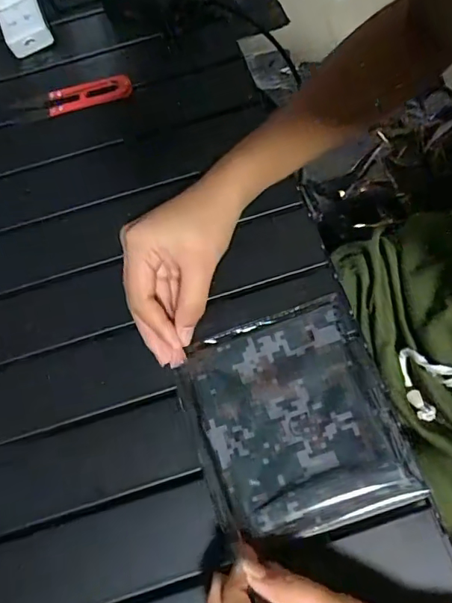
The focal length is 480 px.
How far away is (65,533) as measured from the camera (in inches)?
12.58

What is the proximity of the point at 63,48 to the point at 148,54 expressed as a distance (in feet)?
0.28

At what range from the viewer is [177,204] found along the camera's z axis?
1.074ft

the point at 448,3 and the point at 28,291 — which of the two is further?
the point at 28,291

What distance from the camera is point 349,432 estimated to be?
30.9cm

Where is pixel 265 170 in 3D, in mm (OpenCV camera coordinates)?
(29, -96, 346)

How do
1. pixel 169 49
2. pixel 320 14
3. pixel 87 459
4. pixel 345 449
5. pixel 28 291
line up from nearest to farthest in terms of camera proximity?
pixel 345 449, pixel 87 459, pixel 28 291, pixel 169 49, pixel 320 14

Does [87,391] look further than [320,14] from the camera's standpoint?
No

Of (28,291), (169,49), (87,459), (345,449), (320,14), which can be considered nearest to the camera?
(345,449)

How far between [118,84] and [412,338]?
351 mm

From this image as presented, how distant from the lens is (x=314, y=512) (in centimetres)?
29.6

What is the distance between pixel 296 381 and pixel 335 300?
70mm

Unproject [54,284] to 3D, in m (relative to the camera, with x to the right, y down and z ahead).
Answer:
(-0.137, -0.014, 0.387)

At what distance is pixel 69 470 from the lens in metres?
0.34

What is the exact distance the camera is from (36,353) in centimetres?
36.8

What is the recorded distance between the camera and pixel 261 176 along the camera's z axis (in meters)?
0.35

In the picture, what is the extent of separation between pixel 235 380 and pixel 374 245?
22.3cm

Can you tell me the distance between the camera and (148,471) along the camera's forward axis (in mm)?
330

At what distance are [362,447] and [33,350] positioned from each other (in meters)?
0.25

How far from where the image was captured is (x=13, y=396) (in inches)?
14.02

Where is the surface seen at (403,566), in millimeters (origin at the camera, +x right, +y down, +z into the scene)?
(109, 161, 295)

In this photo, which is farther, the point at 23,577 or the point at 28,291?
the point at 28,291
